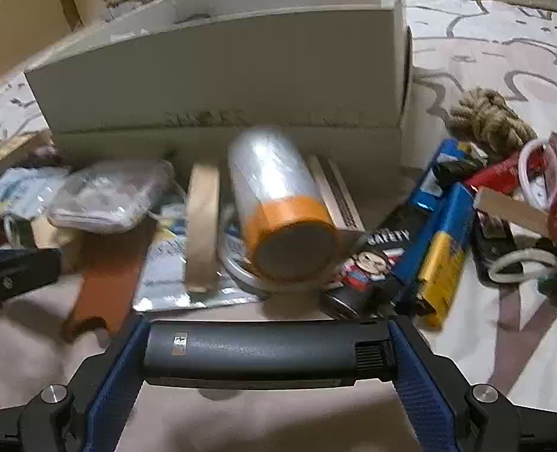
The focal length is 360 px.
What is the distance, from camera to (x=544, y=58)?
1.185ft

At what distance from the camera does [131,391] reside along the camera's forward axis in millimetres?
87

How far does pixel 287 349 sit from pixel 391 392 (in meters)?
0.056

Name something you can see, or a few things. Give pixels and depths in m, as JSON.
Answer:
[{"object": "black lighter", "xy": [265, 346], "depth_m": 0.103}, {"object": "foil roll", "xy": [279, 203], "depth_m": 0.156}]

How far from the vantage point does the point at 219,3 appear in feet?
1.305

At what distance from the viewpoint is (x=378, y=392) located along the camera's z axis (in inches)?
5.04

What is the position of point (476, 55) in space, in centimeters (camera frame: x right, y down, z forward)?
(25.7, -21.9, 38.4)

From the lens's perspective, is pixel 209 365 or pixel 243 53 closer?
pixel 209 365

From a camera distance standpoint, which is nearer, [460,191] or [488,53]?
[460,191]

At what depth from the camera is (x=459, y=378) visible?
0.076m

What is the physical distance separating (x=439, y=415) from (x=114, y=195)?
0.213m

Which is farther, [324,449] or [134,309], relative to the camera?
[134,309]

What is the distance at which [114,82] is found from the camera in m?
0.224

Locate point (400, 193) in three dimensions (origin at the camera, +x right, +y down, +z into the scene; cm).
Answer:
(7.7, -2.0, 22.0)

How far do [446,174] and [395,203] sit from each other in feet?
0.120

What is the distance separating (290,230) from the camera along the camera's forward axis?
0.150 metres

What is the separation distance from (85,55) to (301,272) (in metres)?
0.212

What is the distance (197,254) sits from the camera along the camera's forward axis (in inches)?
6.80
